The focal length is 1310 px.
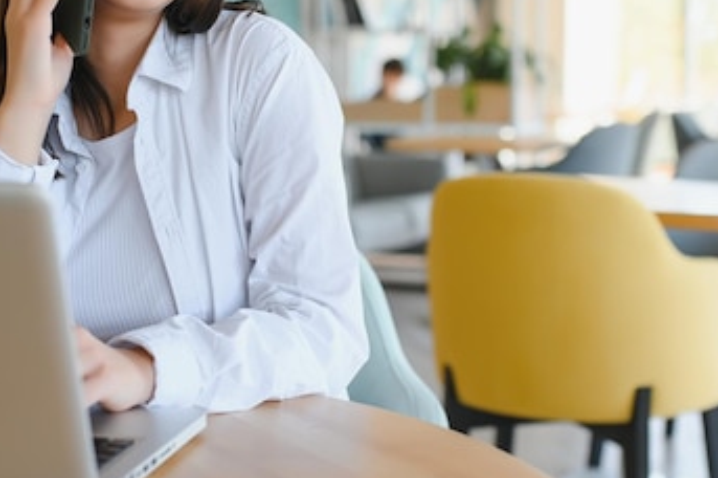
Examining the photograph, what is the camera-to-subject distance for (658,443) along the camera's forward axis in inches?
163

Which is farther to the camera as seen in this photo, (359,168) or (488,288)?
(359,168)

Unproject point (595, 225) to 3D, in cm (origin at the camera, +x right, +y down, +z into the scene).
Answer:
(51, -3, 287)

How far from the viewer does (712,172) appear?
4.29 metres

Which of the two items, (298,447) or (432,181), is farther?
(432,181)

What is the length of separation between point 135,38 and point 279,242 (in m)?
0.34

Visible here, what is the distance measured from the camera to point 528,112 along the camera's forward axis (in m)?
7.52

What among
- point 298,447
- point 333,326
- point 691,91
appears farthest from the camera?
point 691,91

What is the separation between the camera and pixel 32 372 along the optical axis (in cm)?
94

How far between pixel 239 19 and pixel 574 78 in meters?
11.9

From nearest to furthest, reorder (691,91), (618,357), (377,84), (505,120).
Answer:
(618,357)
(505,120)
(377,84)
(691,91)

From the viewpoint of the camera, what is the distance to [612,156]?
5973mm

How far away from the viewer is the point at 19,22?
1435 mm

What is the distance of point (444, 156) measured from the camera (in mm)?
7189

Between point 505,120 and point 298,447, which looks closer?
point 298,447

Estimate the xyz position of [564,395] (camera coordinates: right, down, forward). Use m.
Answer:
(0.45, 0.34, 2.92)

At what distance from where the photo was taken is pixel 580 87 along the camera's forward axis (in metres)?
13.2

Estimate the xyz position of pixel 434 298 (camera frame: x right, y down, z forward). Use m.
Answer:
(0.18, 0.14, 3.11)

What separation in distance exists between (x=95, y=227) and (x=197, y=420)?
1.25 feet

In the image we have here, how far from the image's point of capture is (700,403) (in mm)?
3002

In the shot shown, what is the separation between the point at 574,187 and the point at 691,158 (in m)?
1.61

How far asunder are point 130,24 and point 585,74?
1193cm

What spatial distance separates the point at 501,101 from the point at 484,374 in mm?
4121
